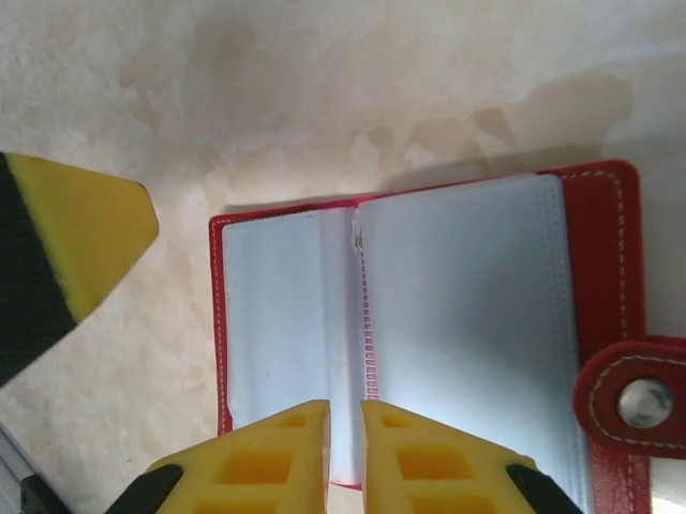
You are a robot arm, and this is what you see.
Compute the distance along the gripper's forward axis from the finger tips to the red leather-like card holder at pixel (x=600, y=236). Use m. Format: JSON
Answer:
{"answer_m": 0.021}
What left/right and up/down correction puts the shiny round metal snap at pixel (x=641, y=403) dead ahead of the jaws (m)? Format: JSON Use signs: + is right and up.
Answer:
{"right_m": 0.063, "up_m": 0.006}
Could you tell me how far to the left or right the red leather-like card holder at pixel (x=600, y=236) is from the fingers (m)? Format: JSON Count right as positive.
Answer:
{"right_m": 0.059}
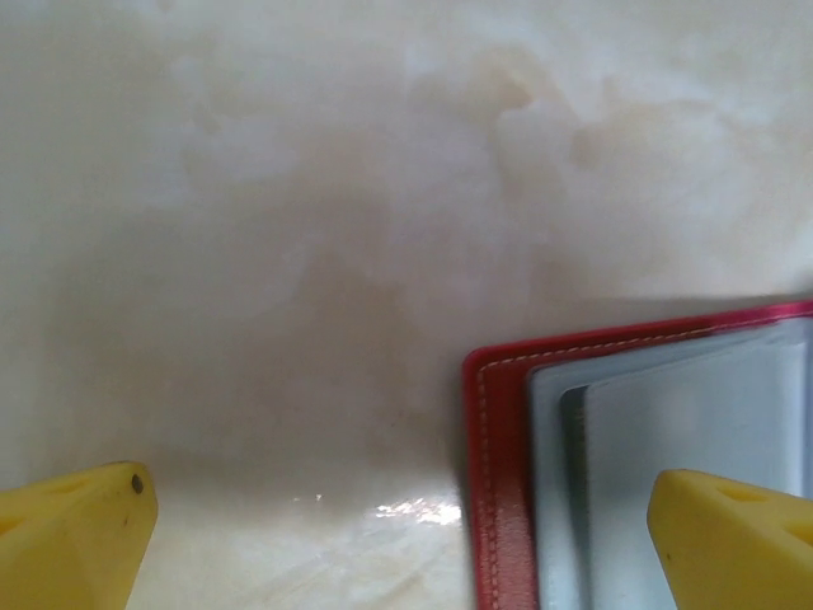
Compute the distance along the gripper's forward axis from the finger tips to the open red folding wallet at pixel (x=502, y=483). Use m. Format: JSON
Answer:
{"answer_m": 0.010}
Could you tell me how far to the left or right the open red folding wallet at pixel (x=502, y=483) is from the fingers (m)? Format: JSON Use signs: + is right.
Answer:
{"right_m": 0.021}
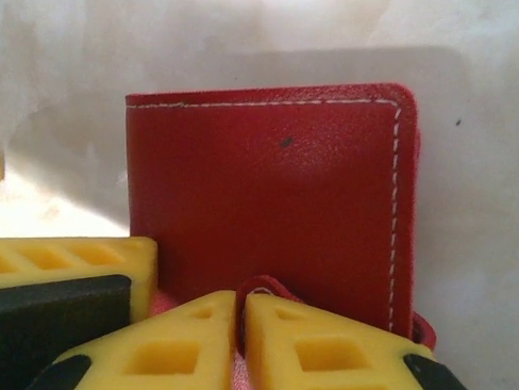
Compute the distance along the gripper's forward axis from the finger tips to the card holder at pixel (x=268, y=181). Use m. Format: JSON
Answer:
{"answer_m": 0.011}
Could you tell me how far to the left or right the card holder at pixel (x=268, y=181) is from the fingers (m)? Format: JSON Positive means right.
Answer:
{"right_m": 0.004}
